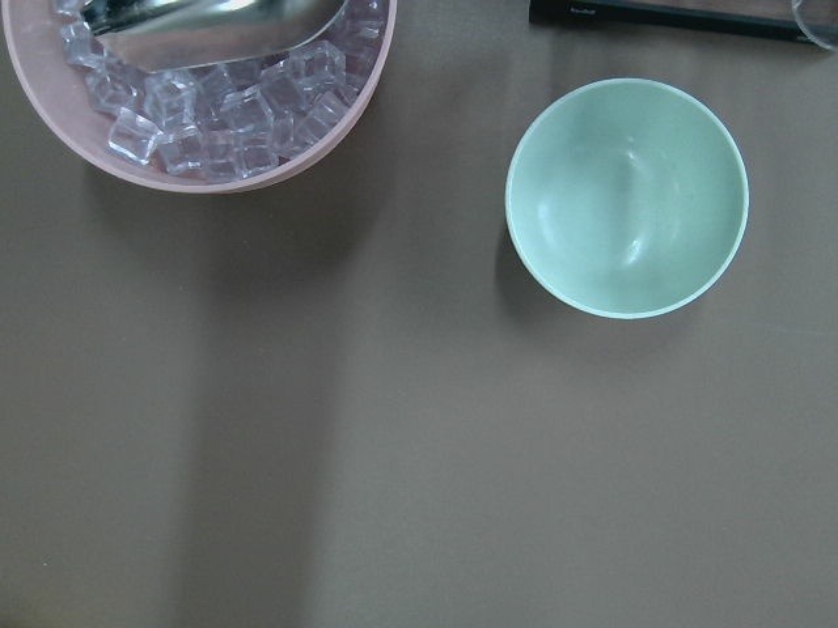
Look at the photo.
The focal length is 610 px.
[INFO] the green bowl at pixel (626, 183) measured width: 14 cm
